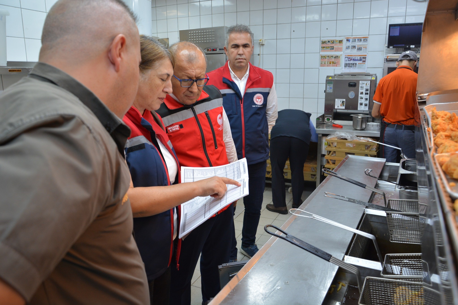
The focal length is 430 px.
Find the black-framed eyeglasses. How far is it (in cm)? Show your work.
Position in the image: (192, 82)
Edges: (179, 82), (208, 81)
Size in pixels = sqrt((208 - 179)^2 + (82 - 81)^2) = 29 px
Physical size: about 12.4 cm
Depth = focal length * physical size / size in pixels = 430 * 12.4 / 29 = 183.9 cm
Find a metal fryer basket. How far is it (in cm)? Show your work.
Position in the image: (406, 221)
Edges: (403, 199), (408, 242)
Size in pixels = sqrt((408 - 403)^2 + (242 - 199)^2) = 43 px
Physical size: about 18.3 cm
Depth = focal length * physical size / size in pixels = 430 * 18.3 / 43 = 183.0 cm
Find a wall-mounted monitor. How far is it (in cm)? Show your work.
Position in the image: (405, 35)
Edges: (388, 38), (421, 32)
Size in pixels = sqrt((421 - 388)^2 + (38 - 32)^2) = 34 px
Physical size: about 32.3 cm
Depth = focal length * physical size / size in pixels = 430 * 32.3 / 34 = 408.5 cm
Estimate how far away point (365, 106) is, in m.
4.165
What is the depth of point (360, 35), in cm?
440.5
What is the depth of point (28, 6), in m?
2.871
